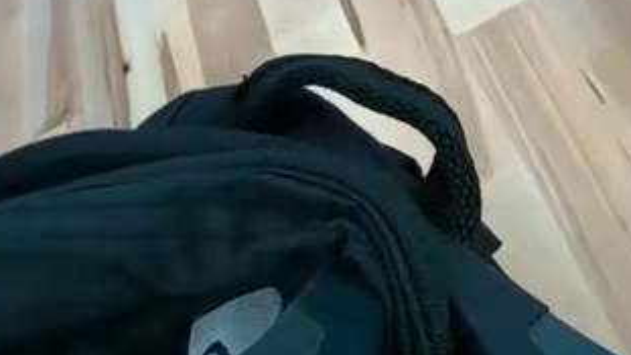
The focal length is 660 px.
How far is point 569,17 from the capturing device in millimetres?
316

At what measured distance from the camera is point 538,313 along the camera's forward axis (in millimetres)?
73

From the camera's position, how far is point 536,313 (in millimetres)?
73

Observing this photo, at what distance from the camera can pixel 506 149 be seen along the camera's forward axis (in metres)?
0.307

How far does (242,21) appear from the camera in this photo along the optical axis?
409mm

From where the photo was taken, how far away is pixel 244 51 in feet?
1.302

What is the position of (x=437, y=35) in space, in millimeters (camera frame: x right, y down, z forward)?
(65, -75, 343)

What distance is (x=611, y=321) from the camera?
25.9 cm

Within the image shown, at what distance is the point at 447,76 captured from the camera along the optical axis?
332 mm

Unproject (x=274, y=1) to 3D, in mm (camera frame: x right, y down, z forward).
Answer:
(-25, -109, 403)

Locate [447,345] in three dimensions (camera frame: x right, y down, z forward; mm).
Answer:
(15, 19, 75)

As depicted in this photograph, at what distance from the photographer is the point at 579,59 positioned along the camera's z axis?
308 mm
